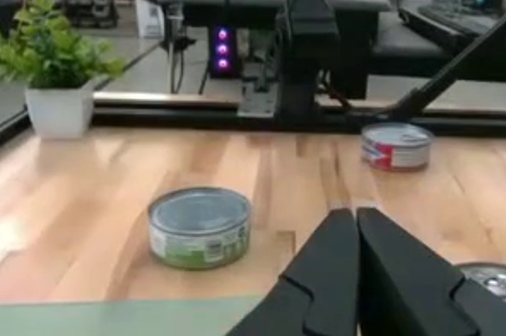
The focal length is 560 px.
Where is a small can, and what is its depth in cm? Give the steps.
Position in the image: (397, 144)
Endpoints: (363, 146), (429, 146)
Size in pixels = 429 - 363 = 66 px
Real size ≈ 7.7 cm
Depth = focal length × real size / size in pixels = 560 × 7.7 / 66 = 65.3 cm
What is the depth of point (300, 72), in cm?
74.9
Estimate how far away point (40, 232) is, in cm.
47.8
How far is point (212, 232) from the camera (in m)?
0.430
